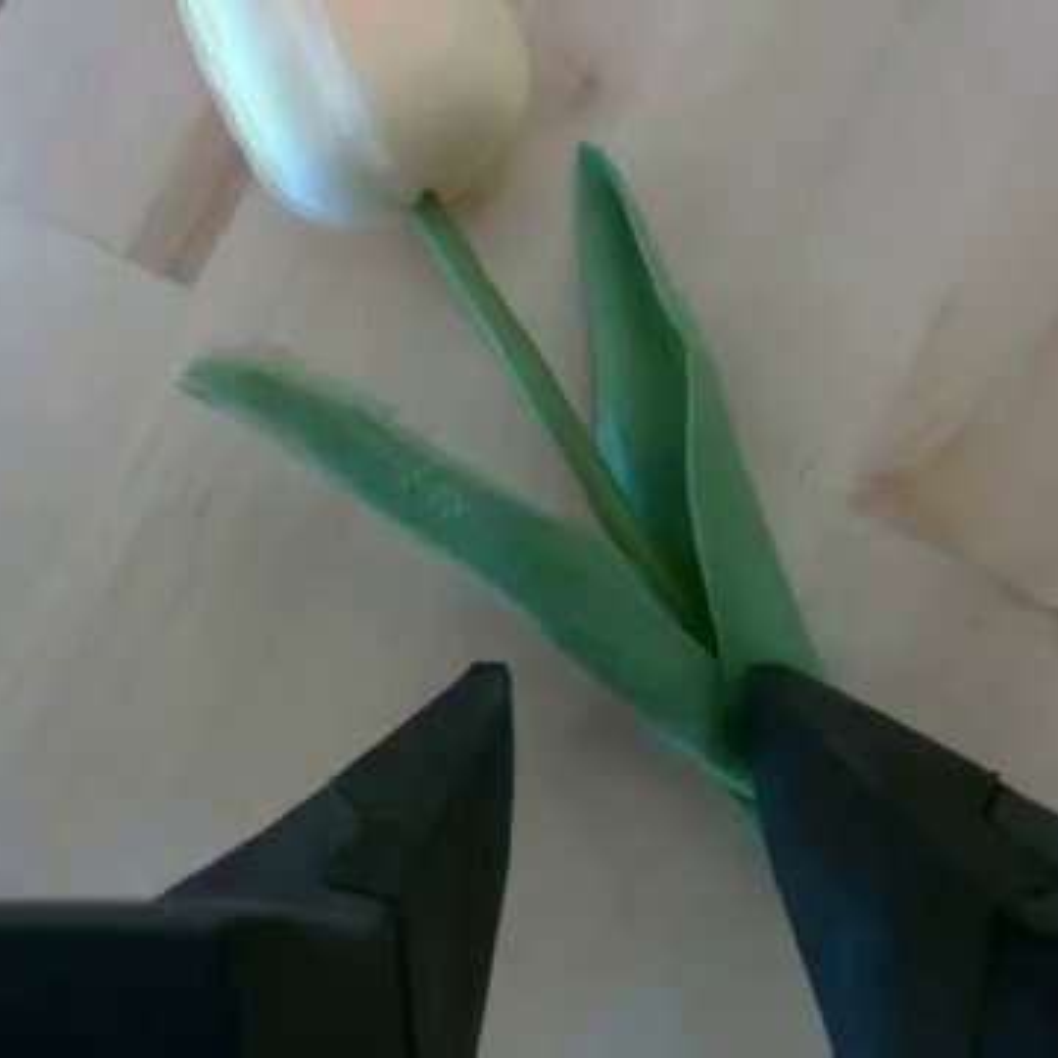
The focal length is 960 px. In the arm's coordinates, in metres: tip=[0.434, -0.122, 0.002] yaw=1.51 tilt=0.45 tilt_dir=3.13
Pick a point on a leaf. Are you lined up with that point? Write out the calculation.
Leaf: pixel (530, 553)
Spot straight below the gripper: (637, 703)
Offset right in the image ≈ -0.012 m
Offset up in the image ≈ 0.017 m
Image right, in the arm's axes = (cos(yaw), sin(yaw)) = (cos(1.51), sin(1.51)) = (0.061, 0.998)
Image up, in the arm's axes = (-sin(yaw), cos(yaw)) = (-0.998, 0.061)
Move = offset right × image right + offset up × image up = -0.012 × (0.061, 0.998) + 0.017 × (-0.998, 0.061) = (-0.018, -0.011) m
Target = tip + move = (0.434, -0.122) + (-0.018, -0.011) = (0.416, -0.133) m
Distance to move = √((-0.018)² + (-0.011)²) = 0.021 m
Lined up (within 0.02 m)? 0.021 ≥ 0.02, so no
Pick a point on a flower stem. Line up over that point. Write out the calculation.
Flower stem: pixel (445, 245)
Spot straight below the gripper: (637, 703)
Offset right in the image ≈ -0.023 m
Offset up in the image ≈ 0.056 m
Image right, in the arm's axes = (cos(yaw), sin(yaw)) = (cos(1.51), sin(1.51)) = (0.061, 0.998)
Image up, in the arm's axes = (-sin(yaw), cos(yaw)) = (-0.998, 0.061)
Move = offset right × image right + offset up × image up = -0.023 × (0.061, 0.998) + 0.056 × (-0.998, 0.061) = (-0.057, -0.020) m
Target = tip + move = (0.434, -0.122) + (-0.057, -0.020) = (0.377, -0.142) m
Distance to move = √((-0.057)² + (-0.020)²) = 0.060 m
Lined up before moving (within 0.02 m)? 0.060 ≥ 0.02, so no
